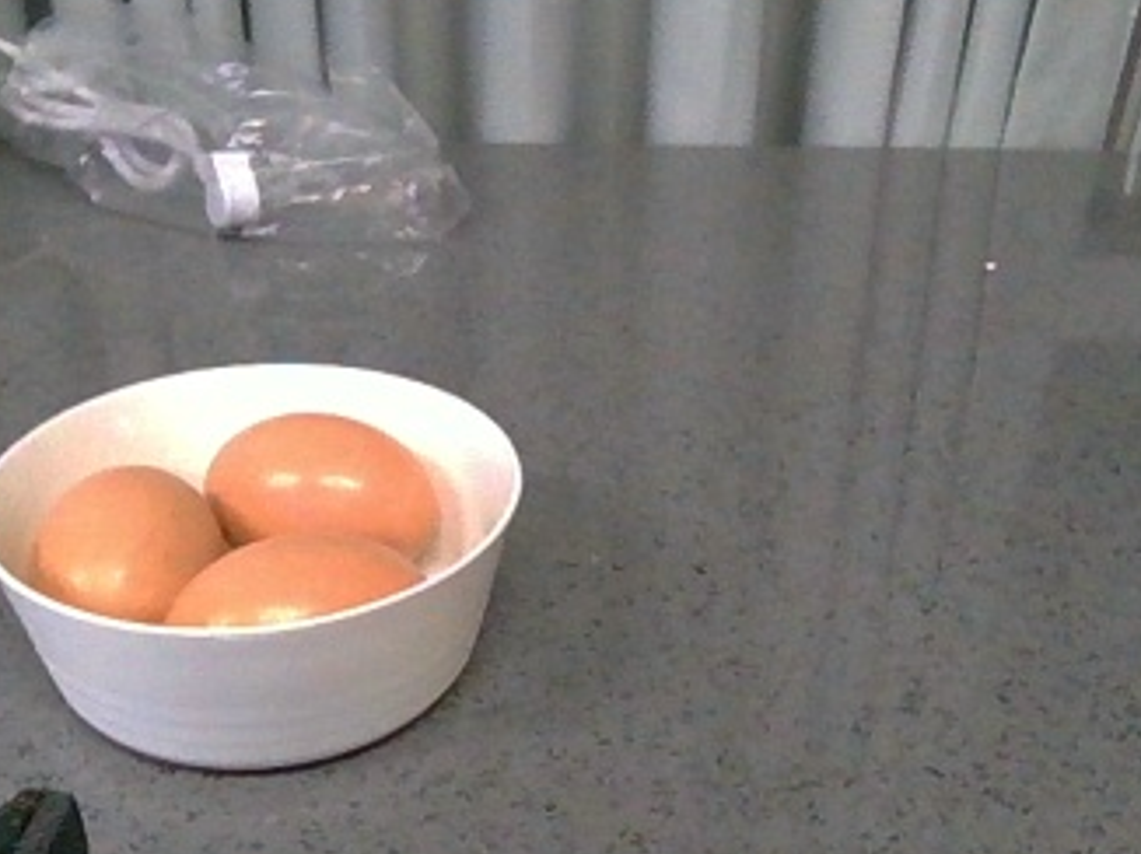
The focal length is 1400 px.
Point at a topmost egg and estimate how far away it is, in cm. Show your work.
Pixel: (327, 474)
Edges: (209, 470), (432, 492)
Apparent span = sqrt((432 - 209)**2 + (492 - 470)**2) = 224 px
Actual span ~ 5.4 cm
Depth = focal length * actual span / apparent span = 1400 * 5.4 / 224 = 33.8 cm
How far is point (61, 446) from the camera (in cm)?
32.6
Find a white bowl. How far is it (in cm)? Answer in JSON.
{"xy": [274, 698], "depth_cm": 27.4}
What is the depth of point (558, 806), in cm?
28.7
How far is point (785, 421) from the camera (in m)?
0.443
